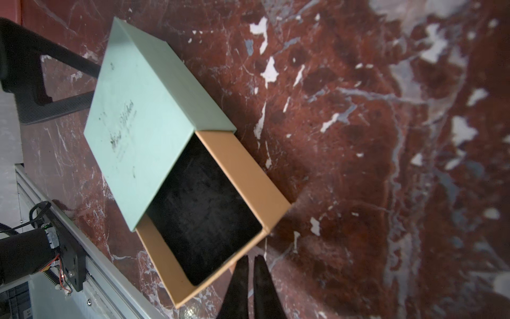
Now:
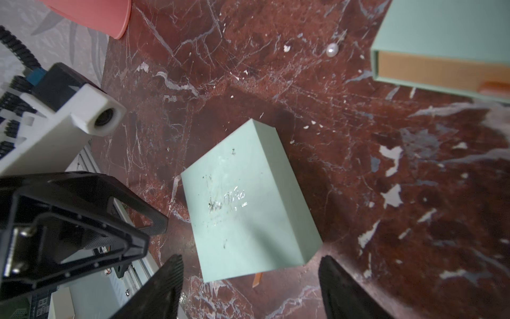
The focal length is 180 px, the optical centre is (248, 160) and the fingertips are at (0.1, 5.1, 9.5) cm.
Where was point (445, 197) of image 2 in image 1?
[308, 48]
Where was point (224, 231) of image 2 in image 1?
[129, 159]
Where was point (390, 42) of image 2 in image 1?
out of view
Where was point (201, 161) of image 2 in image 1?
[93, 102]
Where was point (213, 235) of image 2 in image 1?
[123, 172]
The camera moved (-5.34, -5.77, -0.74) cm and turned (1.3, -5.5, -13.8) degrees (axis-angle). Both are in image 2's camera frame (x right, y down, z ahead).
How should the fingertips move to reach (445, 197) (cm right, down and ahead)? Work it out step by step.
Match in image 1: (308, 48)
Lens distortion: small
With the camera's turn undone = (308, 48) rotated by (-1.3, 5.5, 13.8) degrees = (353, 69)
Parallax in y = 69 - 197 = -128 px
Pixels from centre = 69 - 160 = -91 px
Depth = (focal length * move down - pixels from centre * move ahead) / parallax = (180 * (-5.77) - (-91) * (-0.74)) / (-128) = (-1038.6 - 67.34) / (-128) = -1105.94 / (-128) = 8.6 cm
Right of the camera = (x - centre x) * depth / focal length = (445 - 248) * 8.6 / 180 = 9.4 cm
Down from the camera = (y - centre y) * depth / focal length = (197 - 160) * 8.6 / 180 = 1.8 cm
From the fingertips = (right, down, depth) - fingertips = (9.4, 1.8, 8.6) - (0.1, 5.1, 9.5) = (9.3, -3.3, -0.9) cm
Between the fingers? no
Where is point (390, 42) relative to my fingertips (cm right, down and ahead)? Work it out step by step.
Match in image 1: out of view, so can't triangulate
Estimated depth ≈ 8.0 cm
Right of the camera ≈ 6.3 cm
Down from the camera ≈ -4.9 cm
From the fingertips = (right, down, depth) - fingertips = (6.3, -4.9, 8.0) - (0.1, 5.1, 9.5) = (6.2, -10.0, -1.5) cm
Between the fingers? no
